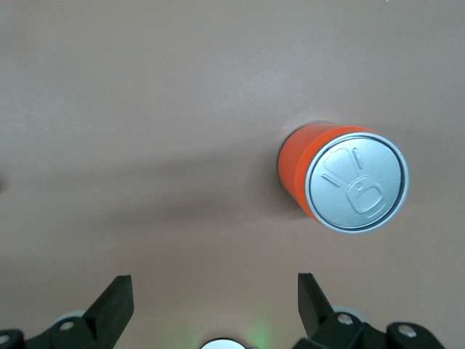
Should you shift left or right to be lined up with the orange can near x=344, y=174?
Right.

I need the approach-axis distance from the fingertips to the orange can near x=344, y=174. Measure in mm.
About 274 mm.

